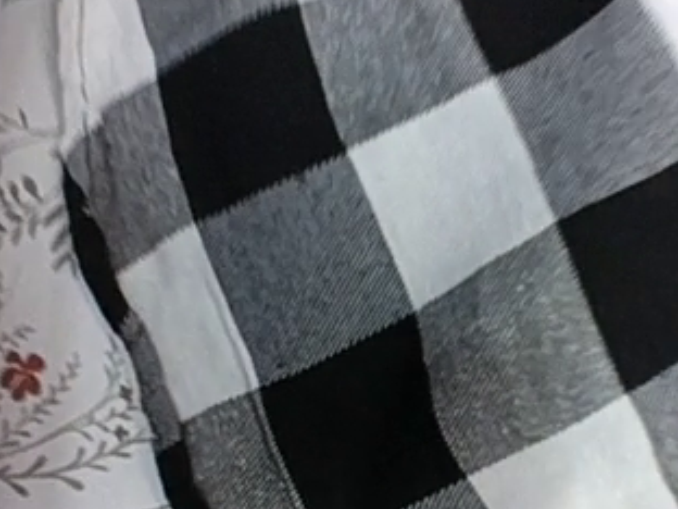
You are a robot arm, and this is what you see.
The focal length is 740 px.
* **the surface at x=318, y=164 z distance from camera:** 17 cm
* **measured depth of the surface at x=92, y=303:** 19 cm
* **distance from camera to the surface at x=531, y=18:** 17 cm
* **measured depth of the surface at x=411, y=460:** 16 cm
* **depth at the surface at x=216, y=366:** 17 cm
